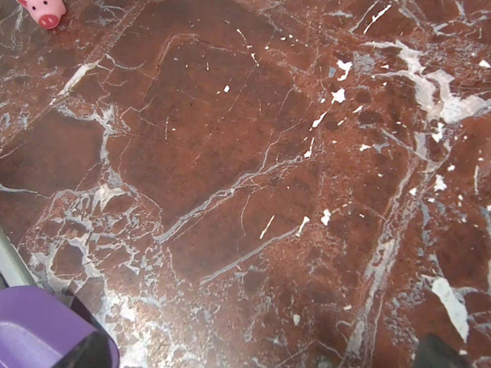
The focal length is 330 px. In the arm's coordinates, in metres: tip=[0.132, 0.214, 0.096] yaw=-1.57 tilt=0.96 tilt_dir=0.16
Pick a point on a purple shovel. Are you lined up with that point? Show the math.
Purple shovel: at (14, 331)
Where the gripper would land if lowered straight down: (292, 345)
Error right in the picture ~ -0.149 m
Error up in the picture ~ 0.007 m
Picture right, in the arm's axes = (cos(yaw), sin(yaw)) = (cos(-1.57), sin(-1.57)) = (0.001, -1.000)
Picture up, in the arm's axes = (-sin(yaw), cos(yaw)) = (1.000, 0.001)
Move = error right * picture right + error up * picture up = -0.149 * (0.001, -1.000) + 0.007 * (1.000, 0.001) = (0.007, 0.149) m
Target = tip + move = (0.132, 0.214) + (0.007, 0.149) = (0.139, 0.363) m
Distance to move = sqrt(0.007**2 + 0.149**2) = 0.149 m
Lined up (within 0.02 m)? 0.149 >= 0.02, so no
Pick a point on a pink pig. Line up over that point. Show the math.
Pink pig: at (43, 5)
Where the gripper would land if lowered straight down: (292, 345)
Error right in the picture ~ -0.216 m
Error up in the picture ~ 0.265 m
Picture right, in the arm's axes = (cos(yaw), sin(yaw)) = (cos(-1.57), sin(-1.57)) = (0.001, -1.000)
Picture up, in the arm's axes = (-sin(yaw), cos(yaw)) = (1.000, 0.001)
Move = error right * picture right + error up * picture up = -0.216 * (0.001, -1.000) + 0.265 * (1.000, 0.001) = (0.265, 0.216) m
Target = tip + move = (0.132, 0.214) + (0.265, 0.216) = (0.397, 0.430) m
Distance to move = sqrt(0.265**2 + 0.216**2) = 0.342 m
Lined up already (within 0.02 m)? 0.342 >= 0.02, so no
